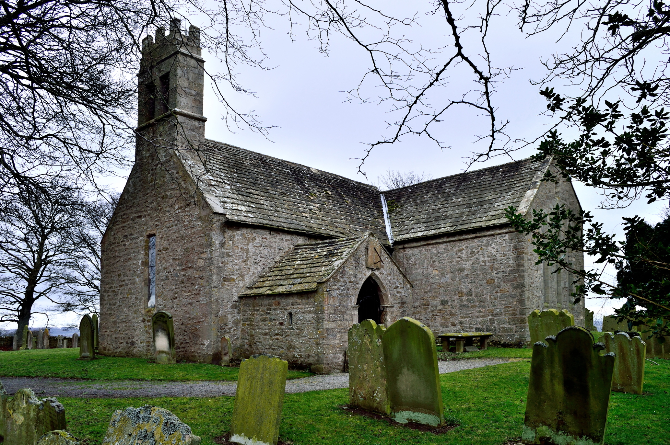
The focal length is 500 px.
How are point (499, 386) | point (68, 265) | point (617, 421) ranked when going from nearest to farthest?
point (617, 421) < point (499, 386) < point (68, 265)

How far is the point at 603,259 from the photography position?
470cm

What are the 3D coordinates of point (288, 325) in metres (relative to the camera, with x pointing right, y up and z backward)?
(-1.23, -2.73, -13.35)

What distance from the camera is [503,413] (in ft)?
24.6

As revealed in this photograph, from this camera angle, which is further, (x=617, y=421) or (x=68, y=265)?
(x=68, y=265)

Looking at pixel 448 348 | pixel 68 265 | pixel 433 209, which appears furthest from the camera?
pixel 68 265

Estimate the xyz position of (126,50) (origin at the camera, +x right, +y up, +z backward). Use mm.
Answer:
(-2883, 2387, -6957)

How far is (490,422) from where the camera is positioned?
700 centimetres

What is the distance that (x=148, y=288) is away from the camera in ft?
56.7

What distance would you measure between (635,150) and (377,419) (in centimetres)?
500

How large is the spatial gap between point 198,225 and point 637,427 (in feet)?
40.2

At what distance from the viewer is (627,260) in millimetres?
4664

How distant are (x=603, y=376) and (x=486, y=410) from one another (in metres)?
2.60

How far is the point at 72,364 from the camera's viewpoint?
1518 centimetres

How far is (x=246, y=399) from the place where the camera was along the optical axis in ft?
20.7

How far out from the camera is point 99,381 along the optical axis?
1156 centimetres

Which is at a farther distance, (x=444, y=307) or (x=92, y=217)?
(x=444, y=307)

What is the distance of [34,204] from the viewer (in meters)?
7.80

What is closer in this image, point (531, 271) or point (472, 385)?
point (472, 385)

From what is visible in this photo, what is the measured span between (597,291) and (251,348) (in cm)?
1135

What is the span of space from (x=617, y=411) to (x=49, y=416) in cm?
763

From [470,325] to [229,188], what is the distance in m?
9.88

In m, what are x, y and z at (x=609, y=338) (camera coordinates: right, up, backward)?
(4.81, -2.03, -8.80)
